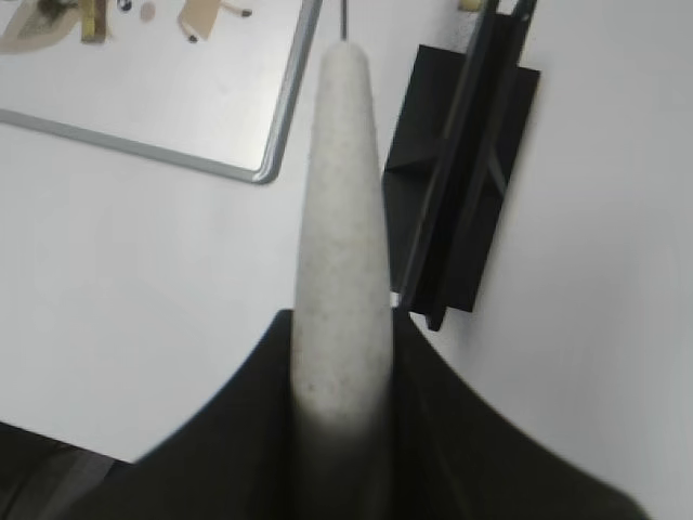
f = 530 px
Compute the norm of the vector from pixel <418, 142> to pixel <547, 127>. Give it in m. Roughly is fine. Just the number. 0.08
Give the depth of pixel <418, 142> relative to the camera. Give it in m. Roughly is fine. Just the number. 0.34
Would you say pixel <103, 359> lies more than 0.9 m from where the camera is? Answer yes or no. No
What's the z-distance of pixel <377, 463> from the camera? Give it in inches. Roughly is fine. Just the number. 4
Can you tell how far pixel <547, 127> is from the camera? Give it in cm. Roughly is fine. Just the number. 33
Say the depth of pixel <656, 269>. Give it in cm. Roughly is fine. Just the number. 33
